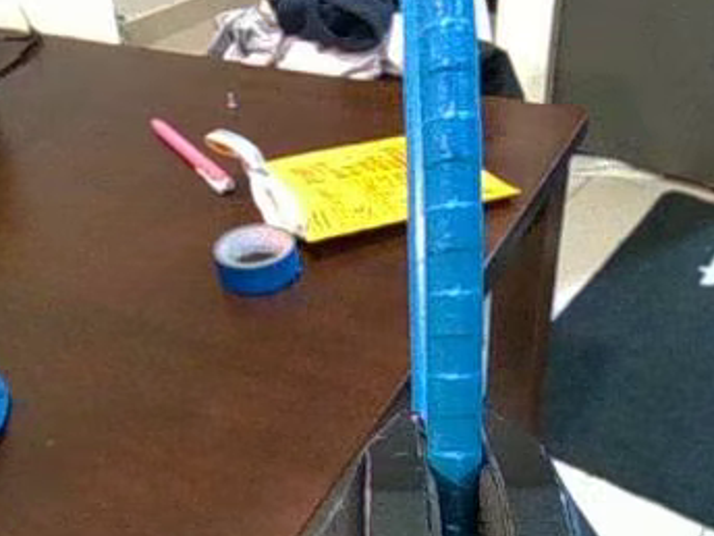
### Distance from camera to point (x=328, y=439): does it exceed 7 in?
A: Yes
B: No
A

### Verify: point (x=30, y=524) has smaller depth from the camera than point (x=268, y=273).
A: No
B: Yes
B

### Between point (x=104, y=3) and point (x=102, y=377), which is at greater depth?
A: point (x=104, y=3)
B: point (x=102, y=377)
A

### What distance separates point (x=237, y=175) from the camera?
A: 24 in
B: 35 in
A

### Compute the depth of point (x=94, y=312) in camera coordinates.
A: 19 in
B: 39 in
A

